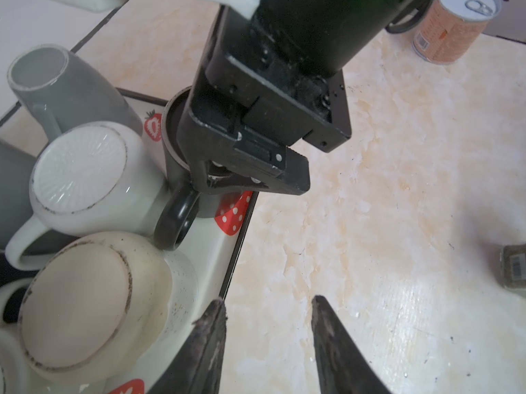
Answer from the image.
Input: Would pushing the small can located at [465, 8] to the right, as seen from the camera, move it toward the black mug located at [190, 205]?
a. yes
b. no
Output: b
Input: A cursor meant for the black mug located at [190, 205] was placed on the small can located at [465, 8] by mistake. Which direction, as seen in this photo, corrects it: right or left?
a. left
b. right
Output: a
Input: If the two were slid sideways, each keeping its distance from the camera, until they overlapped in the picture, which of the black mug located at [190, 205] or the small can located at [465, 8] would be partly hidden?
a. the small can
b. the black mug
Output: a
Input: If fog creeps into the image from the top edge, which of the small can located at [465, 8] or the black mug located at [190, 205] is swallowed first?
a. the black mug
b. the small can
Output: b
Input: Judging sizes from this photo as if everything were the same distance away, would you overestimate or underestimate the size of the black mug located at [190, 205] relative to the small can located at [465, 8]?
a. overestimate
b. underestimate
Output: a
